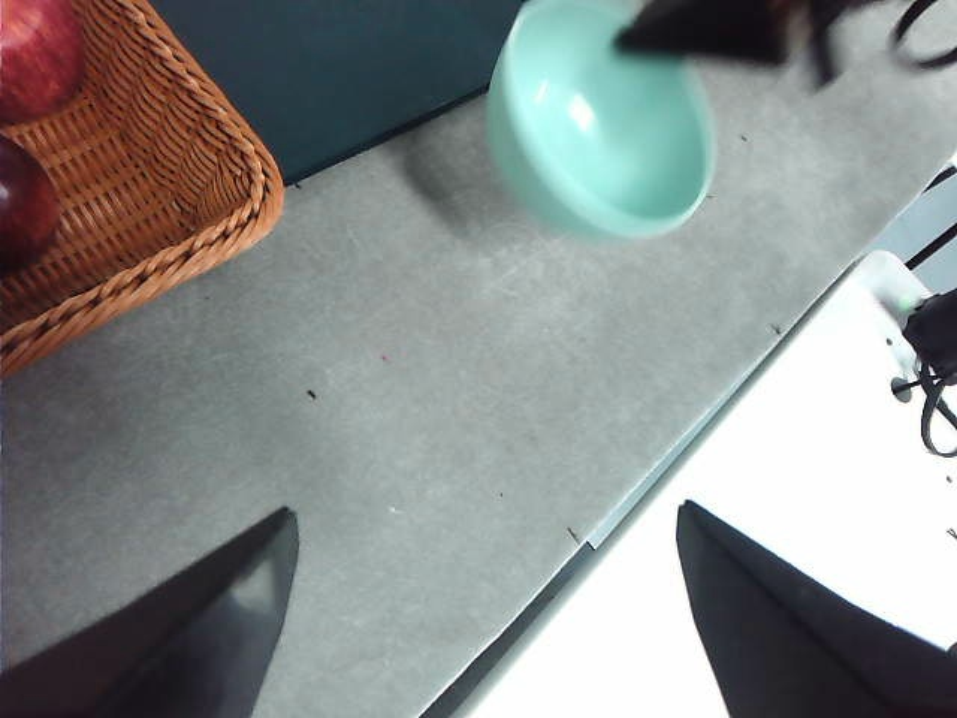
To line up with the brown basket at (168, 183), the gripper must shift left.
The side offset from the fingertips to the red apple at (41, 30) works out to 19.1 centimeters to the left.
In the camera picture, the jaws need to travel toward the red apple at (41, 30) by going up.
In the eye-in-hand camera, the up/down gap between the gripper's aim and the brown basket at (168, 183) is 3.4 centimeters up.
In the pointing direction, the distance still to close between the jaws and the red apple at (41, 30) is 21.2 centimeters.
